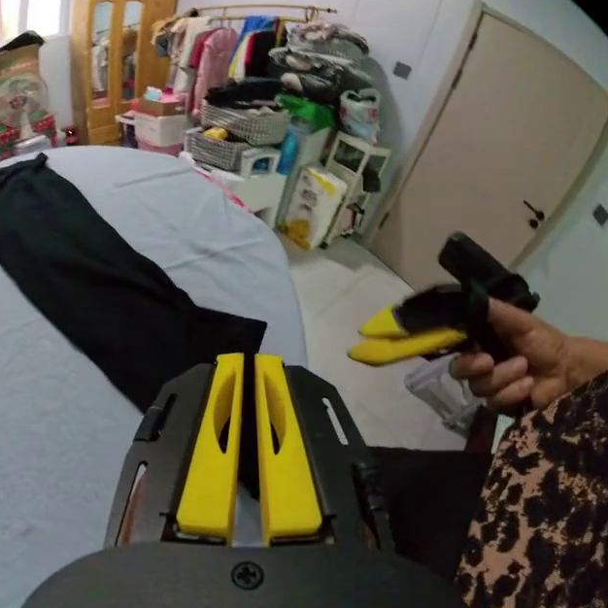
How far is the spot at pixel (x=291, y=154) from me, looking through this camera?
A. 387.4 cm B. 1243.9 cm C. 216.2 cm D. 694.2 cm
C. 216.2 cm

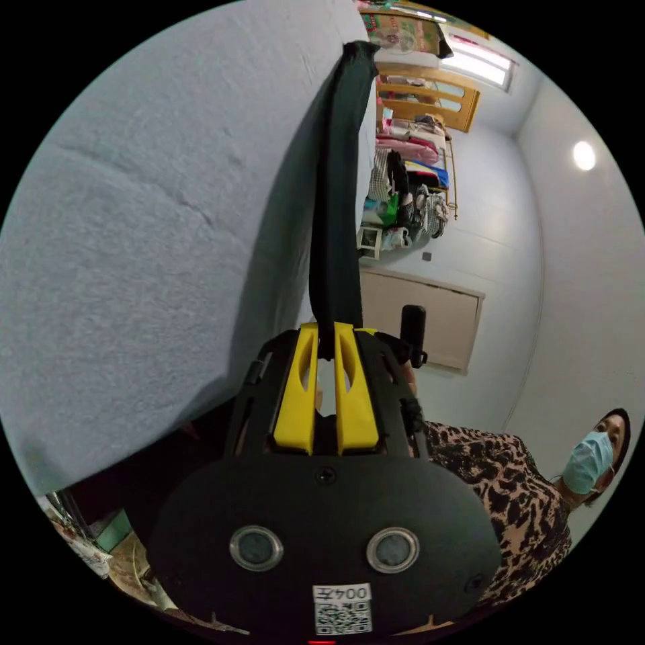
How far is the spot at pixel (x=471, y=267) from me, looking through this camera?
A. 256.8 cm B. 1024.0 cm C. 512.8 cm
A. 256.8 cm

